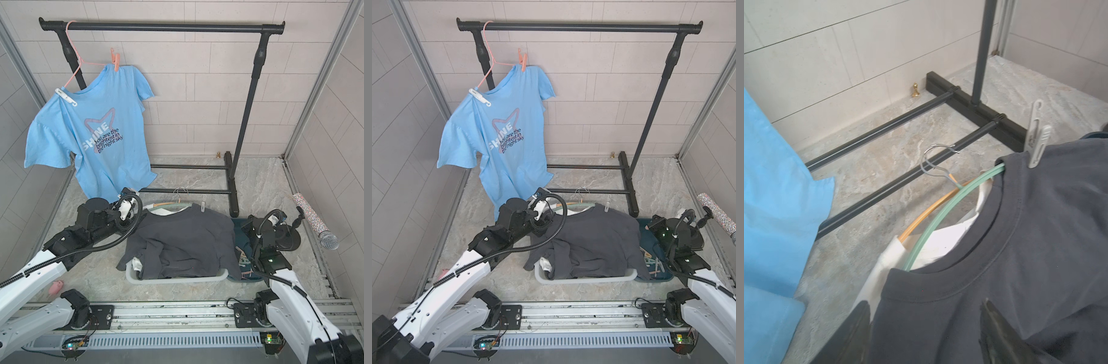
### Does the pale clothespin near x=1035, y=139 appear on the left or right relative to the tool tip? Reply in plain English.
Hmm, right.

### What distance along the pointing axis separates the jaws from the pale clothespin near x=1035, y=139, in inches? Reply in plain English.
Approx. 7.0 in.

